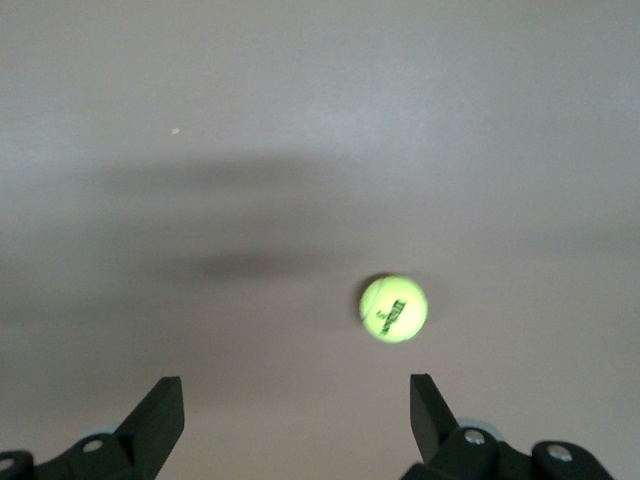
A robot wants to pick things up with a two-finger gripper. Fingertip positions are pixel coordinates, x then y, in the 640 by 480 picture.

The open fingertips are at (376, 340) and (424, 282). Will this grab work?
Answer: Yes

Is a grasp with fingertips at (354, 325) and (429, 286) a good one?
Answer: Yes

